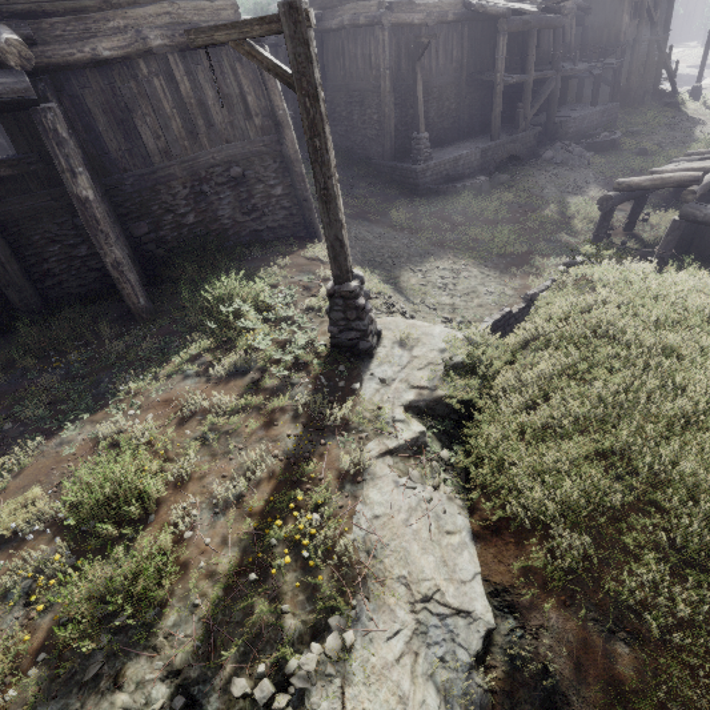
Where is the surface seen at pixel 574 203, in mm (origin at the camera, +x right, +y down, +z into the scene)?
(9559, -6626, 17584)

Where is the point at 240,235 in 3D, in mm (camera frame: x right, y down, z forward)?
(-3104, -3321, 11691)

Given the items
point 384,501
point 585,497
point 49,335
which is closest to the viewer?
point 585,497

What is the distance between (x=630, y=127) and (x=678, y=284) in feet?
85.1

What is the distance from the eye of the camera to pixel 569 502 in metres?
4.43

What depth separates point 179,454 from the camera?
5917 millimetres

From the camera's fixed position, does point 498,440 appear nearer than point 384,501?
No

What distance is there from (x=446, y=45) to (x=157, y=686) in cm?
2350

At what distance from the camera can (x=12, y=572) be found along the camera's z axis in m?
4.85

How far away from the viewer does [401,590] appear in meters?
4.24

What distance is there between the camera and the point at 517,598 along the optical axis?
4129 millimetres

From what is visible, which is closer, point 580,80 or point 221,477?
point 221,477

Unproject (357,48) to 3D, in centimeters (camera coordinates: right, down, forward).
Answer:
(14, -1358, 1807)

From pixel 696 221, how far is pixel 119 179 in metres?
15.6

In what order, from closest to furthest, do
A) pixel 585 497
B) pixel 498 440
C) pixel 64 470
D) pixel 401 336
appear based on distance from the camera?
pixel 585 497, pixel 498 440, pixel 64 470, pixel 401 336

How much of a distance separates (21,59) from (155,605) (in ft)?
26.2

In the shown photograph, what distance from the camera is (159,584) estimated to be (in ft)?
14.9

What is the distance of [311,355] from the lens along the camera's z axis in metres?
7.03

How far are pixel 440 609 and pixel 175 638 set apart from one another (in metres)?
2.42

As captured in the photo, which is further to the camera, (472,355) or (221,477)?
(472,355)

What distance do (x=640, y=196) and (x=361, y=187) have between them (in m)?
11.1

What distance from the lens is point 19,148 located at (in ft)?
28.4

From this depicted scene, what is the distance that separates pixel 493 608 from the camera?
421 centimetres
